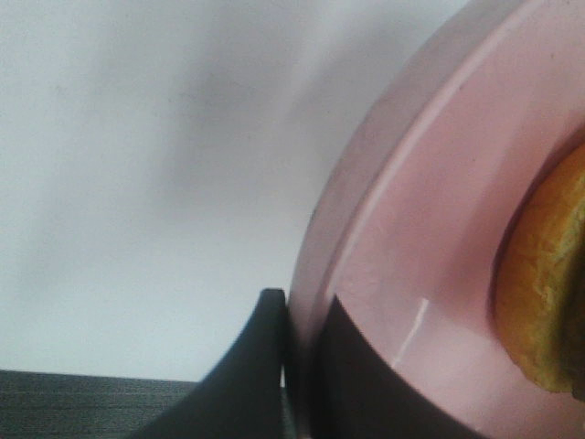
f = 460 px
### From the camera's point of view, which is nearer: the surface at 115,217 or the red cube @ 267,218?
Not found

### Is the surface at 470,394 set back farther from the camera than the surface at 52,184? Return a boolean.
False

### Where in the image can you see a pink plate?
430,210

